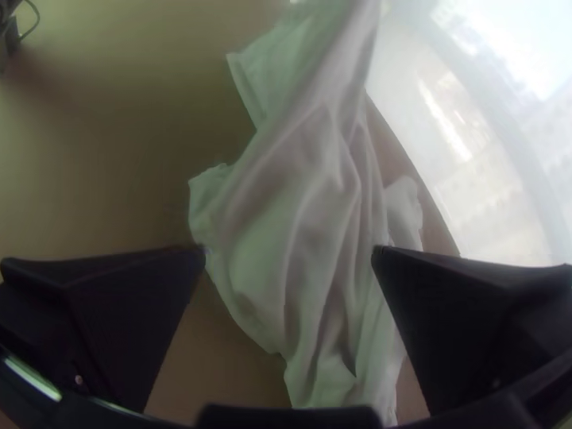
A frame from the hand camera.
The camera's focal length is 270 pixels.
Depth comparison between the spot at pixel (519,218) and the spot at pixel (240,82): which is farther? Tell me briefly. The spot at pixel (519,218), by depth.
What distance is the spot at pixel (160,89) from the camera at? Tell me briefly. The depth is 29.9 cm.
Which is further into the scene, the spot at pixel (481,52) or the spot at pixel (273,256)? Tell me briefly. The spot at pixel (481,52), by depth.
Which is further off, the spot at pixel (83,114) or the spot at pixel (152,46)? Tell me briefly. It would be the spot at pixel (152,46).
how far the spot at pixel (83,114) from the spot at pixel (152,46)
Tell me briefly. That's roughly 16.4 cm.
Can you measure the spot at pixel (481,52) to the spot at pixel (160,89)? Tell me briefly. My estimate is 68.1 cm.
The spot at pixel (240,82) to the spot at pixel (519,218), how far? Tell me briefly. Roughly 67.4 cm in a straight line.
